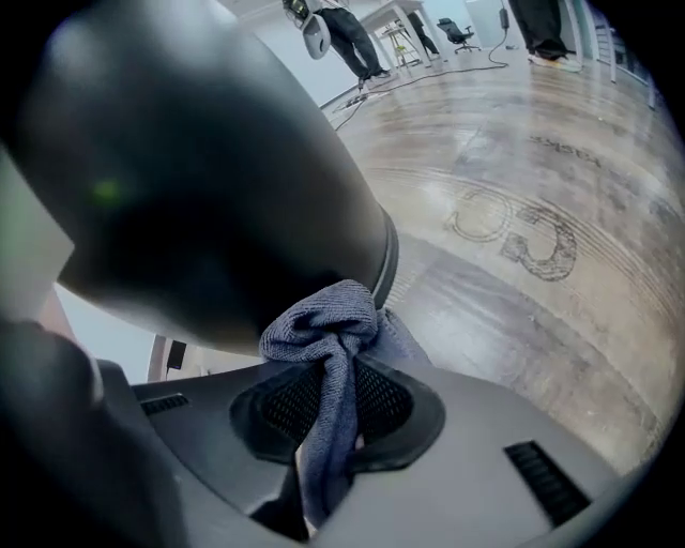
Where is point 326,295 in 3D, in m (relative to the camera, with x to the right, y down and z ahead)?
(-0.008, 0.014, 0.100)

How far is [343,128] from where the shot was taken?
494mm

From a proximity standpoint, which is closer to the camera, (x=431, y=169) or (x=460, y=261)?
(x=460, y=261)

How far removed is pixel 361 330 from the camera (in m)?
0.104

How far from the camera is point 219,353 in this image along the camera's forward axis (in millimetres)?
236

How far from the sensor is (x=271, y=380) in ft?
0.200

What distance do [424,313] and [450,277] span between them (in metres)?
0.032

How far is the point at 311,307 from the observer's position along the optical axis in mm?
95

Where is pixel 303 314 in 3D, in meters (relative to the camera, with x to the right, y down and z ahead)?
(-0.022, 0.025, 0.094)

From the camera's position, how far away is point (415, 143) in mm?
204

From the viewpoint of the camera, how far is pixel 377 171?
0.720 feet

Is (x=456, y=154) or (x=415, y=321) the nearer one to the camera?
(x=415, y=321)

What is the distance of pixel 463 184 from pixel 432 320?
138 mm

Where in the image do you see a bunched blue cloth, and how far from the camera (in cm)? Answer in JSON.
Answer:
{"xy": [330, 325], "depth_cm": 9.8}

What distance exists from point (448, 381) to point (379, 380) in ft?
0.110

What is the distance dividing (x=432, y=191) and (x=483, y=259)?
0.092m

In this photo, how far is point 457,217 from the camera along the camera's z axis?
4.69 inches

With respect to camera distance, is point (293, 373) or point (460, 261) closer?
point (293, 373)
